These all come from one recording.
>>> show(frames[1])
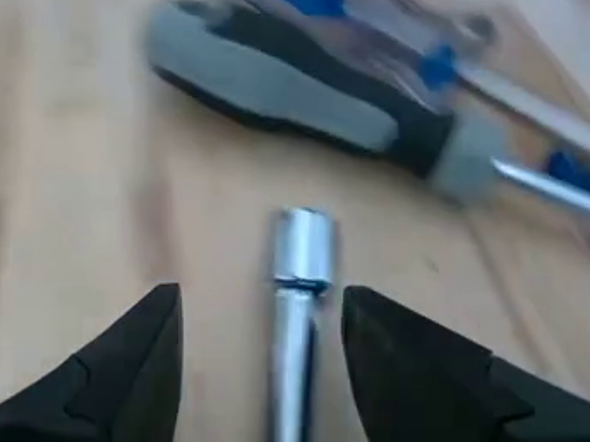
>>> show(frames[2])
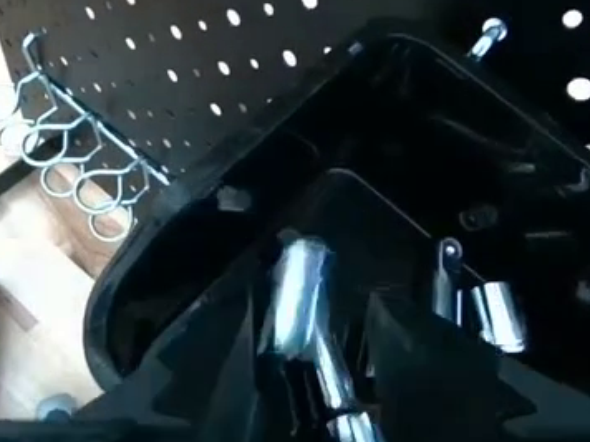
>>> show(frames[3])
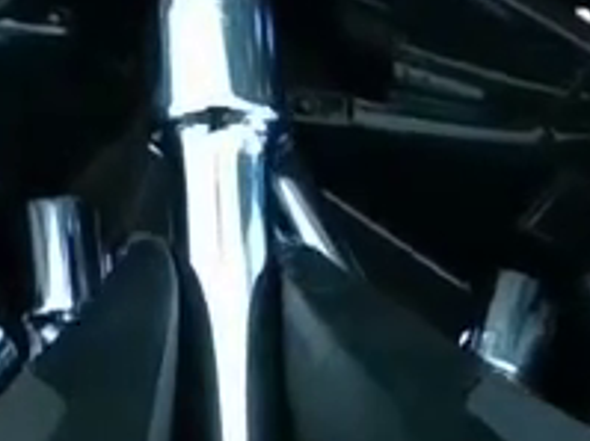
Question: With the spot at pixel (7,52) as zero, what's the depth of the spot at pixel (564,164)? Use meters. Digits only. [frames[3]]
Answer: 0.030

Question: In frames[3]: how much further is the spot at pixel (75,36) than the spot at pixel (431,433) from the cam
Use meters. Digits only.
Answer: 0.062

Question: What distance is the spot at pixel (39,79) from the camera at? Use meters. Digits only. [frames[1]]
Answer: 0.163

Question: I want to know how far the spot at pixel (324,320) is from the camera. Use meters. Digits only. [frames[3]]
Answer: 0.088

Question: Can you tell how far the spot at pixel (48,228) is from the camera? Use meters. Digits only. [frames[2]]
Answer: 0.387

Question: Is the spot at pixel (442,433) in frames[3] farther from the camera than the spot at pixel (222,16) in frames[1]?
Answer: No

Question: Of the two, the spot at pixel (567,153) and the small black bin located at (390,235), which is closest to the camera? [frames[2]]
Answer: spot at pixel (567,153)

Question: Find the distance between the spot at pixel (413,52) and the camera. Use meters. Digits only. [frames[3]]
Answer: 0.148

